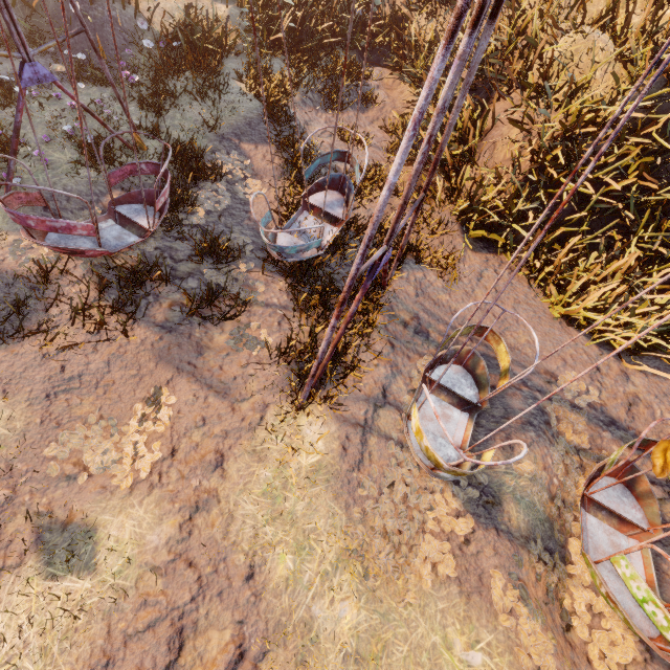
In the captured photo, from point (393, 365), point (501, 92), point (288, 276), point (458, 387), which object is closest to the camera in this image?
point (458, 387)

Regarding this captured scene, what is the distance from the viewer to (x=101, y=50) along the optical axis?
5.56m

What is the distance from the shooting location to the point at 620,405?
583cm

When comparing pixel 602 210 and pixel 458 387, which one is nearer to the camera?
pixel 458 387

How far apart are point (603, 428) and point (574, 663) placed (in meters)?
3.28

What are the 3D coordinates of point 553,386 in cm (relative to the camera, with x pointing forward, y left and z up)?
(577, -376, -89)

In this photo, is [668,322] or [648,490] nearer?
[648,490]

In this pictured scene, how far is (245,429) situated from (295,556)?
155 centimetres

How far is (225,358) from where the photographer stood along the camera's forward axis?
503 centimetres

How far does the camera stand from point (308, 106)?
10203 millimetres

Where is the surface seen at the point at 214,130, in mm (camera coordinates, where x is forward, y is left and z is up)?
(8258, 2981, 5045)

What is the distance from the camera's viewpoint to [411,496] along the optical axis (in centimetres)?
439

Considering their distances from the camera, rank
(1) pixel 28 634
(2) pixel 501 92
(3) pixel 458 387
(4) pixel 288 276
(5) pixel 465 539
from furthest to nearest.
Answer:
(2) pixel 501 92 > (4) pixel 288 276 > (3) pixel 458 387 > (5) pixel 465 539 > (1) pixel 28 634

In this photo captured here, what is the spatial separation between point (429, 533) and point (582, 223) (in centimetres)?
730

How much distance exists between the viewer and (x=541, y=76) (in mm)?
7773

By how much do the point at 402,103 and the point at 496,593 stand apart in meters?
12.9

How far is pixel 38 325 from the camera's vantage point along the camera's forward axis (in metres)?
4.54

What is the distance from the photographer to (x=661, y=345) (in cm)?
682

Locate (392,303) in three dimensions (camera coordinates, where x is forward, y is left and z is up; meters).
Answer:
(6.07, -1.03, 0.58)

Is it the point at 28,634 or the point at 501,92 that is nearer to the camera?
the point at 28,634

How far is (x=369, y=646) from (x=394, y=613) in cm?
46

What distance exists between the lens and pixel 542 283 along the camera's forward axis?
729 cm

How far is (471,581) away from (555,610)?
4.51 ft
